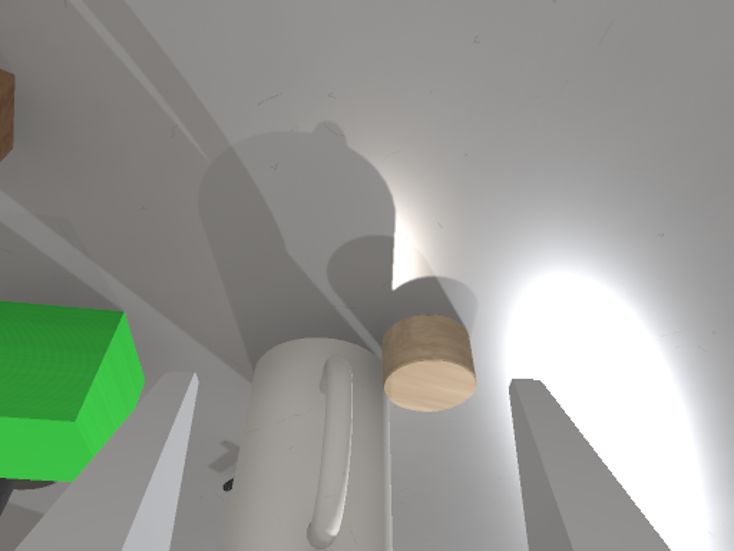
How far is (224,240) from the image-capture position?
21.4cm

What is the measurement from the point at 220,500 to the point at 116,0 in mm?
352

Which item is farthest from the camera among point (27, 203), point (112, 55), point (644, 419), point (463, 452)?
point (463, 452)

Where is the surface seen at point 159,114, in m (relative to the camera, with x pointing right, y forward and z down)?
(-0.069, 0.175, -0.054)

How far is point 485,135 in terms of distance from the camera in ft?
0.590

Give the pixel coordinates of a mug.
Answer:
[296, 451]

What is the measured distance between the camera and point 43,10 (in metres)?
0.153

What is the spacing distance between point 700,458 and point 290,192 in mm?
323

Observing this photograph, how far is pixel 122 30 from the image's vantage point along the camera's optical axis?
157 millimetres

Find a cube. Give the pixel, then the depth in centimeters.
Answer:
(62, 386), 21.5 centimeters

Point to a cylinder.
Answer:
[427, 363]

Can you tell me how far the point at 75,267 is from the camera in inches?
8.90

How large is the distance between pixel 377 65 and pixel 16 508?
1.474 ft

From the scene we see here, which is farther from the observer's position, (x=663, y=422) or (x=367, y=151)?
(x=663, y=422)

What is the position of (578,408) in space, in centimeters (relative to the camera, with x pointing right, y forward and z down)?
(12.1, 30.2, 7.6)

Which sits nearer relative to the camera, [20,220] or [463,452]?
[20,220]

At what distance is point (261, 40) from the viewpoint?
0.158 metres

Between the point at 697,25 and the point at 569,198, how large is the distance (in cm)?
6.6

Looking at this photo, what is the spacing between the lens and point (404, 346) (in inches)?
9.28

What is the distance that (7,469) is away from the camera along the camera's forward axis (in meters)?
0.236
